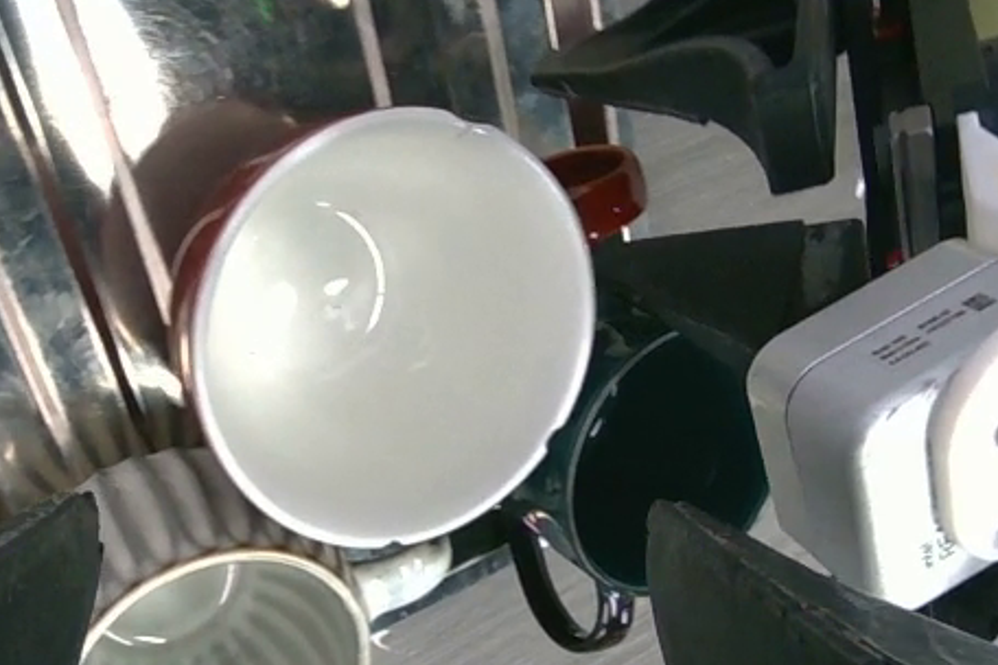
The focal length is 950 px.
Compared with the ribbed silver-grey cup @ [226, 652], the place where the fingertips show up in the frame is higher.
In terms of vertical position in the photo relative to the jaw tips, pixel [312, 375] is further up.
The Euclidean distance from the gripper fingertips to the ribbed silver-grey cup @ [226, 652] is 17.1 cm.
